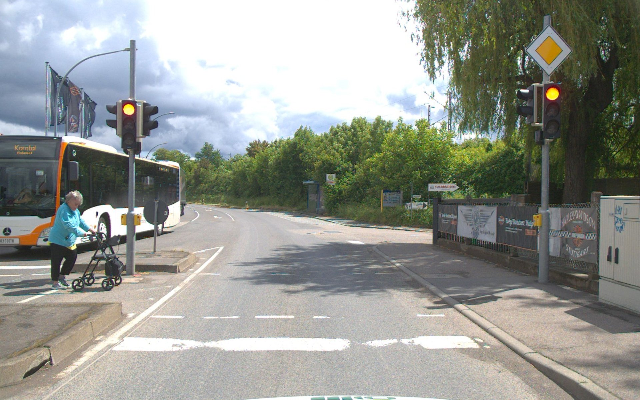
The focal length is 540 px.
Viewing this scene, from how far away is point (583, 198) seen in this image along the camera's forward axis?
66.3 feet

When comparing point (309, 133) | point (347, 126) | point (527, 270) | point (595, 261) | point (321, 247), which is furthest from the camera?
point (309, 133)

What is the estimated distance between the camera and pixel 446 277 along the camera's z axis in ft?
32.3

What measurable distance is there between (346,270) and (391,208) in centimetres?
2460

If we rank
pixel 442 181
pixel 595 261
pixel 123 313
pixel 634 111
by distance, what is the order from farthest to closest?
pixel 442 181 > pixel 634 111 > pixel 595 261 > pixel 123 313

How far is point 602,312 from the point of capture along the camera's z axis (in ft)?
21.7

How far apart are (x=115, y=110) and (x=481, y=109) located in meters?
11.0

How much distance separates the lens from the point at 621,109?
20.1 meters

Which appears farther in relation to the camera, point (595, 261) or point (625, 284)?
point (595, 261)

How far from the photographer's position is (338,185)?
4553cm

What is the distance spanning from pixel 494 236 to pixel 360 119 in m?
38.7

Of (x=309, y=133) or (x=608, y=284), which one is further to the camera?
(x=309, y=133)

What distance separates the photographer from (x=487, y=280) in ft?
31.1

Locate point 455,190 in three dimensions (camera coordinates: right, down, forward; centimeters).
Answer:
(806, -36, 3342)

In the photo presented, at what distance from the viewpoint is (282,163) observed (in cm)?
6262

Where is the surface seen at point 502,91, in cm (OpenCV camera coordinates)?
(548, -308, 1659)

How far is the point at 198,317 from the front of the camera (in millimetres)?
6928

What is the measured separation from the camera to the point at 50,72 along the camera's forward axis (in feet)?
92.1

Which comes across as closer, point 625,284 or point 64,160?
point 625,284

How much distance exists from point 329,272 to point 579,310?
5142mm

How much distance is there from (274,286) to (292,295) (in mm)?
859

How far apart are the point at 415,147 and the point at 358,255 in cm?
2311

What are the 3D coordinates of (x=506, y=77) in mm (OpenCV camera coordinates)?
(5570, -3483, 16559)
